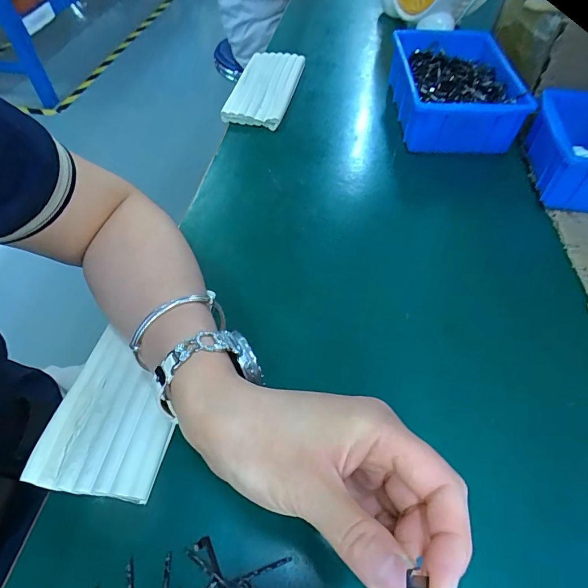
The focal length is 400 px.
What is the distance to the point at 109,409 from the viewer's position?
0.282m

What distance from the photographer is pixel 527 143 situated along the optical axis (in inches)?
17.83

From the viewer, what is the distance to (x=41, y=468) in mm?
249

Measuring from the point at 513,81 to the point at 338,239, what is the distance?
285 millimetres

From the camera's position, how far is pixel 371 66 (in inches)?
24.40

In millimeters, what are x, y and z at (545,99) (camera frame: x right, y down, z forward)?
(271, -210, 432)

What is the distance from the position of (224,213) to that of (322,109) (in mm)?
237

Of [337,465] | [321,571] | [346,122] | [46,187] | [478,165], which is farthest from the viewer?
[346,122]

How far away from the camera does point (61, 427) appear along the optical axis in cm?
27.1

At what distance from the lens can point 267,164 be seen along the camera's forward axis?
472mm

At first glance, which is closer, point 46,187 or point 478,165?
point 46,187

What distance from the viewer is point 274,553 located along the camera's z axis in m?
0.239

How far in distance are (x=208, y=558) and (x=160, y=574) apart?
28mm

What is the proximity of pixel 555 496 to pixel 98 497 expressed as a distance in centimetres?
29.8

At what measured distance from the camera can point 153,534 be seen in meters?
0.245

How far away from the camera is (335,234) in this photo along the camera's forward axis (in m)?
0.405

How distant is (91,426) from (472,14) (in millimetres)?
739

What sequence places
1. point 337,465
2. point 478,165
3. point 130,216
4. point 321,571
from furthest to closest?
point 478,165, point 130,216, point 321,571, point 337,465

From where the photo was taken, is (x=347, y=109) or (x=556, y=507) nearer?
(x=556, y=507)

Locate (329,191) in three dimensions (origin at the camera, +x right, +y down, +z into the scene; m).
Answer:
(0.039, -0.111, 0.434)

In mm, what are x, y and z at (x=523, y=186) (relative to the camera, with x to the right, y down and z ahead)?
(255, -119, 445)

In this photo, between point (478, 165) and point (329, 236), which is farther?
point (478, 165)

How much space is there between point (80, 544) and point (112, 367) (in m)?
0.114
